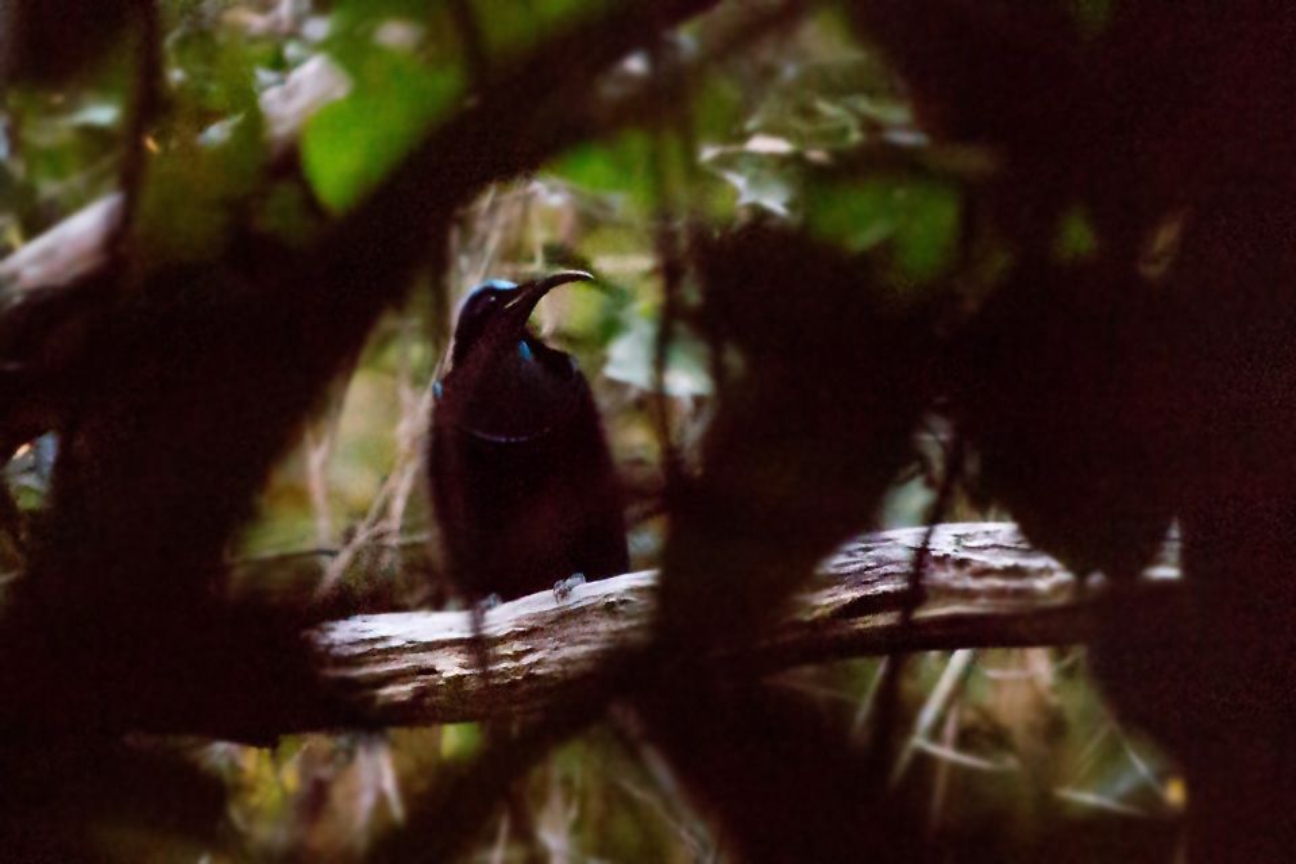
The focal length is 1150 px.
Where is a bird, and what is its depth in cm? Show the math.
Position in the image: (520, 456)
Opposite edges: (498, 281), (536, 591)
Size in the image = √((536 - 498)² + (591 - 281)²) = 312 px
True size ≈ 17.6 cm
Distance from the camera = focal length · true size / size in the image = 1150 · 17.6 / 312 = 64.9 cm
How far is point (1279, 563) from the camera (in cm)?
63.3
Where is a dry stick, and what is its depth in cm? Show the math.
Position in the image: (934, 706)
Opposite edges: (891, 785), (969, 648)
Size in the image = √((969 - 891)² + (785 - 648)²) = 158 px
True size ≈ 8.6 cm
Distance from the camera = focal length · true size / size in the image = 1150 · 8.6 / 158 = 62.6 cm
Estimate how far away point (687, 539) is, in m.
0.630
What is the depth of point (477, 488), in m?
0.650
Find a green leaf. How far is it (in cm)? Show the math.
Position in the image: (374, 127)
Opposite edges: (312, 186), (456, 68)
Size in the image = √((456 - 312)² + (186 - 68)²) = 186 px
True size ≈ 10.4 cm
Distance from the camera = focal length · true size / size in the image = 1150 · 10.4 / 186 = 64.3 cm
